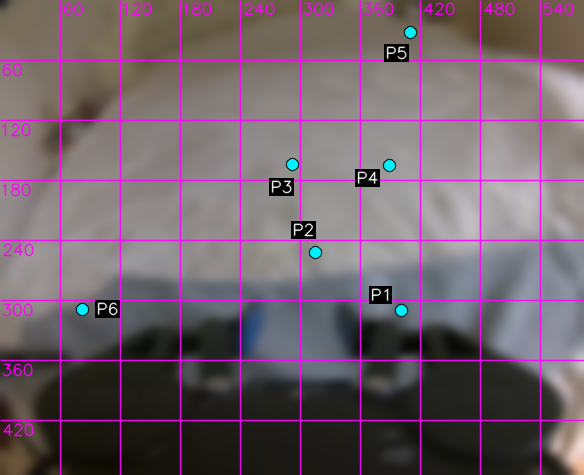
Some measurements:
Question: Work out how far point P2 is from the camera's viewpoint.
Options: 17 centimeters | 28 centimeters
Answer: 28 centimeters

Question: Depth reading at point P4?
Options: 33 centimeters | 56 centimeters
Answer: 33 centimeters

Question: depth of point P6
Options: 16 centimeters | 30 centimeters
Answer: 30 centimeters

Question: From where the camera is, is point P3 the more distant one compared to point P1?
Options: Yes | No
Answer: Yes

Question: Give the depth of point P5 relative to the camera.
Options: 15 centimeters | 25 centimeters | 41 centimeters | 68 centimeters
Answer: 68 centimeters

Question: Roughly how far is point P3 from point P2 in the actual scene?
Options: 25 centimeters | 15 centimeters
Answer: 15 centimeters

